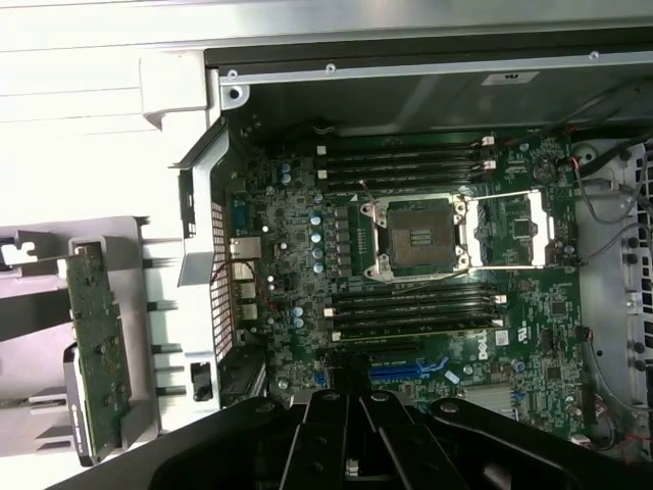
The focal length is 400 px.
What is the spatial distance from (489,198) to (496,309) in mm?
98

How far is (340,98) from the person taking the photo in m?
0.247

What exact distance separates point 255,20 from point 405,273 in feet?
0.874

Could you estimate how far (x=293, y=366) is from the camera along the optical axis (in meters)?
0.353

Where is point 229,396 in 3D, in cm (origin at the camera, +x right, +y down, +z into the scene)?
(-5.8, 8.9, 24.2)

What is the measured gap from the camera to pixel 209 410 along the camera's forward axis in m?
0.202

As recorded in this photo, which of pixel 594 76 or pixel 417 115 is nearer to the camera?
pixel 594 76

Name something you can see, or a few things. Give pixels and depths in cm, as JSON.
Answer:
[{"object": "motherboard", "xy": [409, 266], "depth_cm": 35.3}]

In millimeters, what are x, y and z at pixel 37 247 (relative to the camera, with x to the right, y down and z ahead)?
(-246, -2, 340)

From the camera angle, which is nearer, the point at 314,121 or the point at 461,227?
the point at 314,121

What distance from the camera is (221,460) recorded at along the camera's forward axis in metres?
0.088

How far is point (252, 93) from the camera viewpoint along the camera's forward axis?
20.9 centimetres

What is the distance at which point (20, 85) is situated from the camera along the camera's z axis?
0.363 meters

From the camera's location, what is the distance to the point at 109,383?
31.7 centimetres

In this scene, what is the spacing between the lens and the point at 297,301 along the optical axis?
35.2 cm

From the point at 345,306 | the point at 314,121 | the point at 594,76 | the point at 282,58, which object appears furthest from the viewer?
the point at 345,306

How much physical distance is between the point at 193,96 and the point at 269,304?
0.193 metres

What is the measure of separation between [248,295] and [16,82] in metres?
0.291
